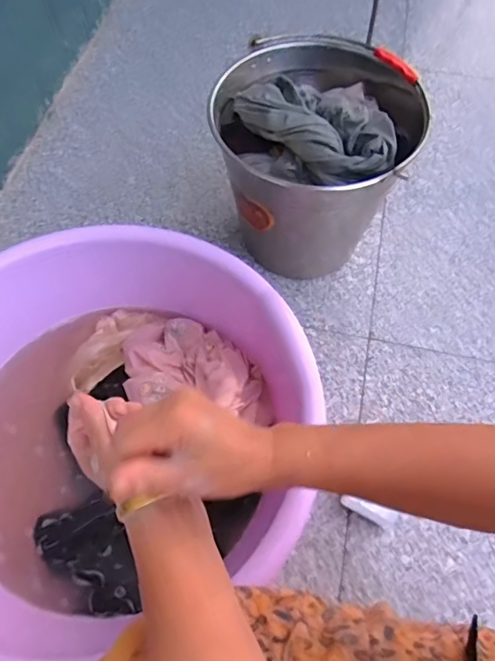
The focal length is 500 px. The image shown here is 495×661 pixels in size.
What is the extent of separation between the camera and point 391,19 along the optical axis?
4.199 ft

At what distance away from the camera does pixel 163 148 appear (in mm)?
1100

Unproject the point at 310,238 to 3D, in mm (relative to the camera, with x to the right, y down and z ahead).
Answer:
(103, -151, 820)

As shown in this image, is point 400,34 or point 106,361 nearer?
point 106,361

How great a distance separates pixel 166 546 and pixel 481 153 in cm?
108.0

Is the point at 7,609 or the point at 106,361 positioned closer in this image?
the point at 7,609

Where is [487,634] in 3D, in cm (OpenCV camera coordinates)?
(19.9, 25.1, 41.2)

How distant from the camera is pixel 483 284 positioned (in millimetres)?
946

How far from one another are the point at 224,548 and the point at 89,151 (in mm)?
858

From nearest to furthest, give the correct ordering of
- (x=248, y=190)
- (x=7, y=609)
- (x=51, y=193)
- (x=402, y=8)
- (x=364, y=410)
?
1. (x=7, y=609)
2. (x=248, y=190)
3. (x=364, y=410)
4. (x=51, y=193)
5. (x=402, y=8)

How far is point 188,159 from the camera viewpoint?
1.082 m

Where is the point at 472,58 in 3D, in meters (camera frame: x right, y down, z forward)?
(0.554, -0.670, 1.229)

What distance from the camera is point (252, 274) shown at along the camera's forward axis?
69.0 cm

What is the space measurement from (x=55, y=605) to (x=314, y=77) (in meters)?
0.893

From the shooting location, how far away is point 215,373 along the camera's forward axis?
68.2cm

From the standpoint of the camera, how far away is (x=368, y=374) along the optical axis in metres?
0.858

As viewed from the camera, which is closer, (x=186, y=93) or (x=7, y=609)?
(x=7, y=609)

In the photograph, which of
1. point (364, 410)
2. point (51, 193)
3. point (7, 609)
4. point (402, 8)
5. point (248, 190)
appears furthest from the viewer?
point (402, 8)

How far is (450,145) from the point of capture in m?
1.087

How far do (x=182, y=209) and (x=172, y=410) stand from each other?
2.506 feet

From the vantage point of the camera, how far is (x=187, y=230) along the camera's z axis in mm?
1001

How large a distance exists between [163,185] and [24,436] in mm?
577

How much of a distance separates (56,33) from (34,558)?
1080 mm
